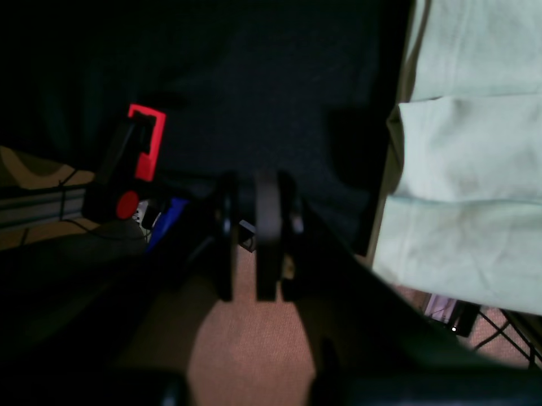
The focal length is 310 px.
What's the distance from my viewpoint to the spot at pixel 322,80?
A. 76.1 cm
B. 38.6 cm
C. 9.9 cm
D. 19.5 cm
D
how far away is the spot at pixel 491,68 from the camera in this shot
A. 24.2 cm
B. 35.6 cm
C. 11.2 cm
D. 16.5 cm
D
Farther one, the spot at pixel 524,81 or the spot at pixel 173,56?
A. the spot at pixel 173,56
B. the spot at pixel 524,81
A
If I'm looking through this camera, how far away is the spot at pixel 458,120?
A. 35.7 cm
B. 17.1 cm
B
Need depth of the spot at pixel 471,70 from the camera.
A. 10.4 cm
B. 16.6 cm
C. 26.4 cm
B
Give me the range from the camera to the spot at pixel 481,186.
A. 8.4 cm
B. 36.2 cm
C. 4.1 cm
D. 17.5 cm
D
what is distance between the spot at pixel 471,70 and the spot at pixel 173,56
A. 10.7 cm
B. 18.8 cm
B
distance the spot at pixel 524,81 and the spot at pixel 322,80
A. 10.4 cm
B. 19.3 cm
A
